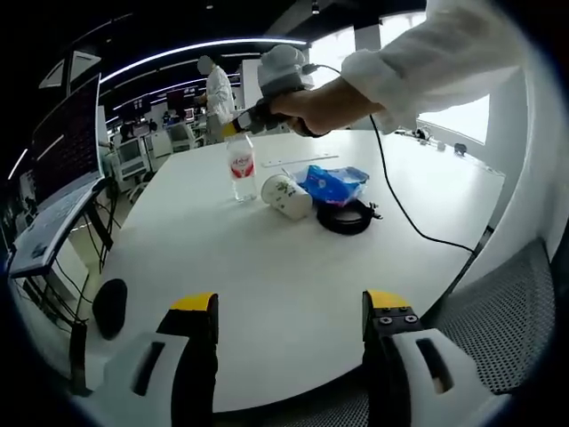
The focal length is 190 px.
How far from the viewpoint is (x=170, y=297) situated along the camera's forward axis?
7.93 inches

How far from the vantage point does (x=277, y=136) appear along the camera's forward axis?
3.546 ft

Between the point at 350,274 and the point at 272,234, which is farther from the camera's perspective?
the point at 272,234

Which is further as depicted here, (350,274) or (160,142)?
(160,142)

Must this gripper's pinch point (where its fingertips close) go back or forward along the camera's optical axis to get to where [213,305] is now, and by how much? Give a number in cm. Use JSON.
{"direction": "back", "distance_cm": 3.2}

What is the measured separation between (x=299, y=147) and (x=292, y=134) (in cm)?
34.3

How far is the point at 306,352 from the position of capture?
15.2 cm

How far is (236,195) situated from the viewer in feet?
1.31

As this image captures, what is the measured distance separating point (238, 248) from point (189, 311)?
0.697ft

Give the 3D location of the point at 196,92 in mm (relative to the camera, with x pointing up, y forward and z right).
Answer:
(2189, 2618, -1712)

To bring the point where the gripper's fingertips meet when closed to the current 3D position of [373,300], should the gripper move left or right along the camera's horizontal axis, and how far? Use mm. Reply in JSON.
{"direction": "right", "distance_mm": 50}

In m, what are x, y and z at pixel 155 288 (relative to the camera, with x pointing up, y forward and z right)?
(-0.116, 0.210, -0.203)

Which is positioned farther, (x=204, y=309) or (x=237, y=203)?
(x=237, y=203)

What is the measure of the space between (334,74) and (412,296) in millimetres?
4219

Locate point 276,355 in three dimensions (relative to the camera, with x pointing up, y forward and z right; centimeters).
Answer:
(-14.7, 15.0, -1.3)

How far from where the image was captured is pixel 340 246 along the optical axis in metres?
0.28

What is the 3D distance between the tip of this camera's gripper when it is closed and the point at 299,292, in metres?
0.11

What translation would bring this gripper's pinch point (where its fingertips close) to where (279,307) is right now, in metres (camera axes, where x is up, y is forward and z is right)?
(-0.063, 0.077, -0.010)

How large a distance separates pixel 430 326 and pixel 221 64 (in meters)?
6.58

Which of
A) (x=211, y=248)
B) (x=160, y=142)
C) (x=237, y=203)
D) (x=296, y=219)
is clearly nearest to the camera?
(x=211, y=248)

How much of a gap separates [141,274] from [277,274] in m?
0.23

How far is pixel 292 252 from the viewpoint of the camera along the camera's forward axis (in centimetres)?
28.1

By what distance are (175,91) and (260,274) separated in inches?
144.54

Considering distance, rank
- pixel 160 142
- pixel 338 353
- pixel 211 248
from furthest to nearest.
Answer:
pixel 160 142
pixel 211 248
pixel 338 353

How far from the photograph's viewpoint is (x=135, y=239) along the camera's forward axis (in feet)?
0.98

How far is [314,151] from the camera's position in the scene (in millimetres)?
749

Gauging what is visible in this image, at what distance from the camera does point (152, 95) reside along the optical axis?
12.257 ft
